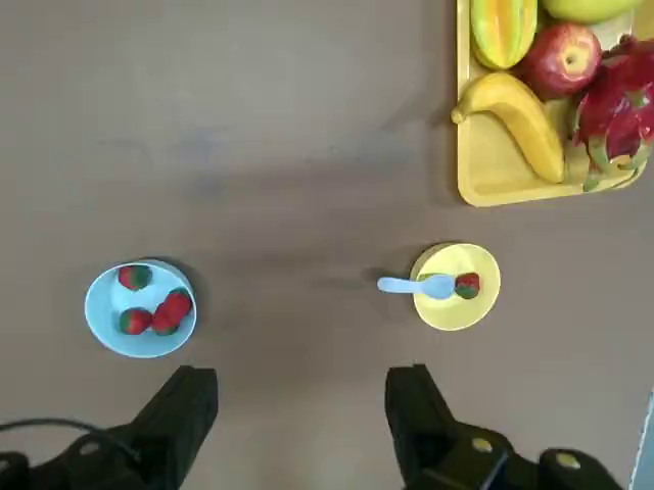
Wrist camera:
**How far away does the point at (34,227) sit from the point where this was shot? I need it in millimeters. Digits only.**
444

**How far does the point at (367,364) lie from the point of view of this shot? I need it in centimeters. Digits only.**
57.2

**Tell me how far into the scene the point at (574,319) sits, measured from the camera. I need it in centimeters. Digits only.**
61.0

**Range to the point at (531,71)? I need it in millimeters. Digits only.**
432

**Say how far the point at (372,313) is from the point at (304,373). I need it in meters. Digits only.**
0.129

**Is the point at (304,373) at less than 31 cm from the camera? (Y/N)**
N

